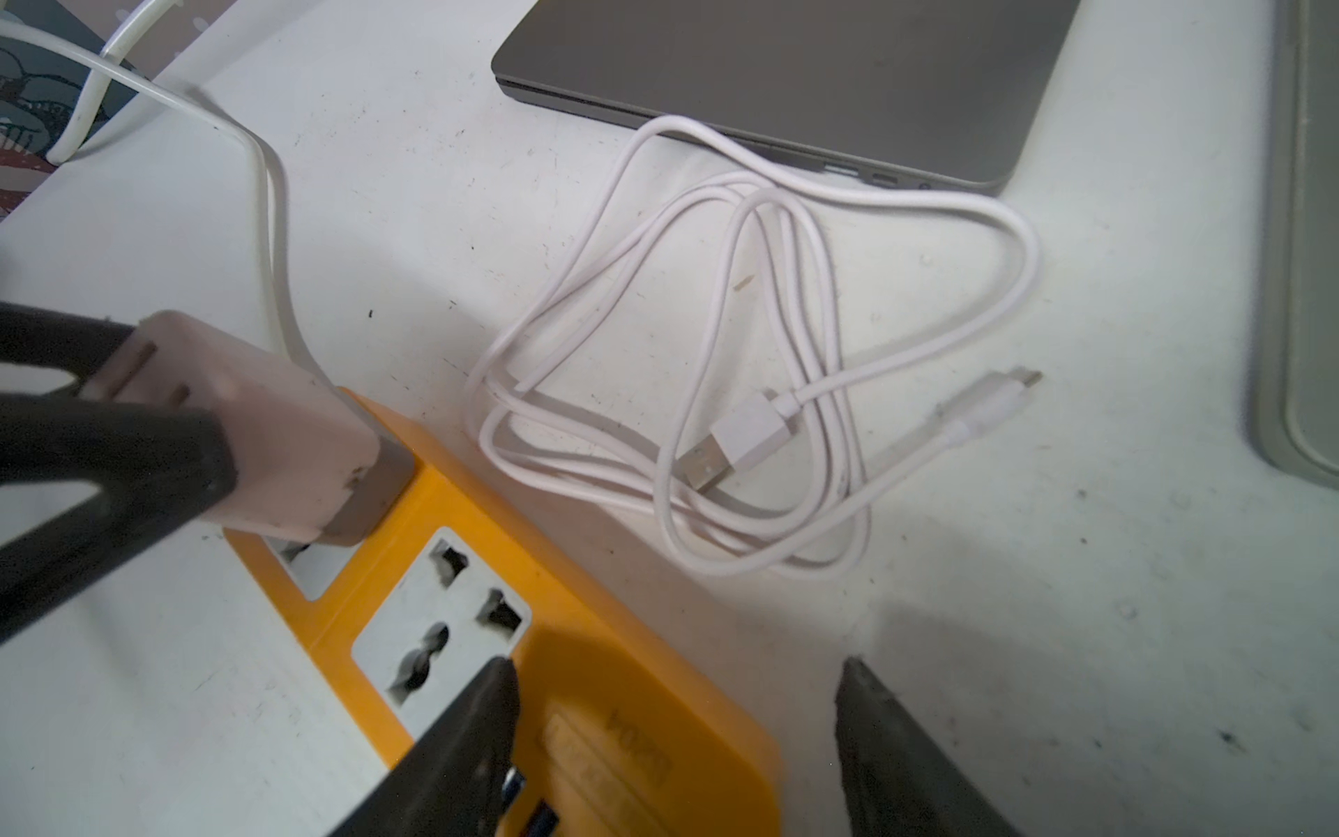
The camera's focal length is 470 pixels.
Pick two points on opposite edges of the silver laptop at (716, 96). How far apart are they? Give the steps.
True span ≈ 20.0 cm
Edges: (511, 96), (1041, 96)
Span in the image = 1041 - 511 = 530 px
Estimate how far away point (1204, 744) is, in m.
0.096
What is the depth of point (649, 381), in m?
0.150
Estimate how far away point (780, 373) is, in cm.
14.3
